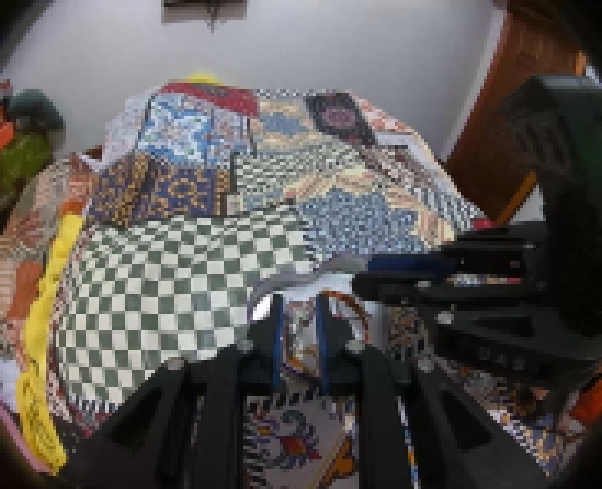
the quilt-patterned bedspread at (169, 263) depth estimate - 177 millimeters
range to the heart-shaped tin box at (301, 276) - 168 millimeters
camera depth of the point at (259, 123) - 456 millimeters
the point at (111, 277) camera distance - 147 millimeters
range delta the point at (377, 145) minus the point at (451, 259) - 392 millimeters
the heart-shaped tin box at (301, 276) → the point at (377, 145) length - 468 millimeters
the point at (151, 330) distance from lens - 136 millimeters
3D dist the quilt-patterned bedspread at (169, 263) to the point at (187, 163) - 195 millimeters
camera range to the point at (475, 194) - 1485 millimeters
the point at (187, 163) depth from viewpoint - 303 millimeters
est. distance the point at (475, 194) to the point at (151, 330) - 2105 millimeters
